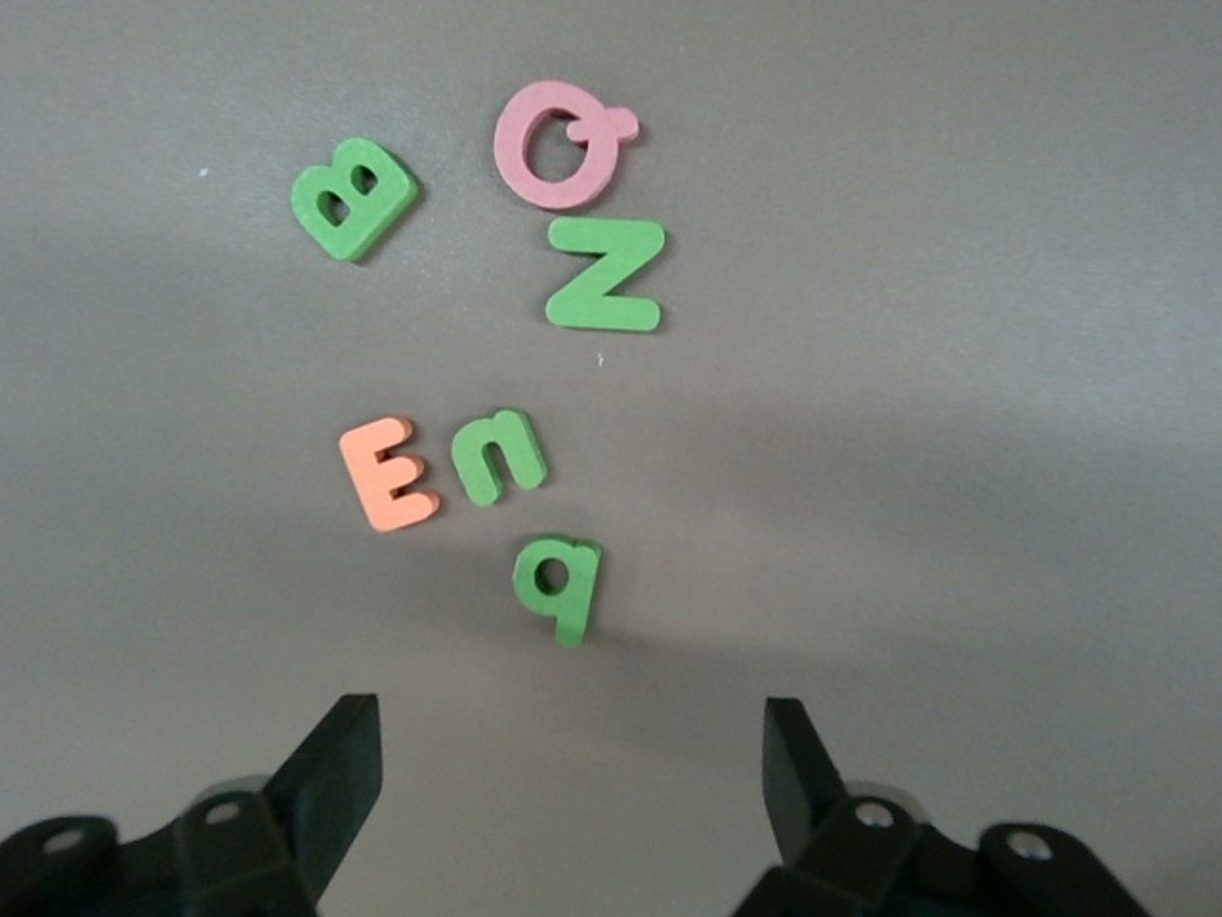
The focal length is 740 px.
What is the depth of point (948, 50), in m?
0.196
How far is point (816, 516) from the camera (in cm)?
22.2
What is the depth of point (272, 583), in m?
0.235
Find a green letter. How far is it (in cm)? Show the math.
Pixel: (631, 243)
Edges: (601, 329), (607, 219)
Size in pixels = √((607 − 601)² + (329 − 219)²) = 110 px
True size ≈ 3.0 cm
Depth = focal length × true size / size in pixels = 740 × 3.0 / 110 = 20.2 cm
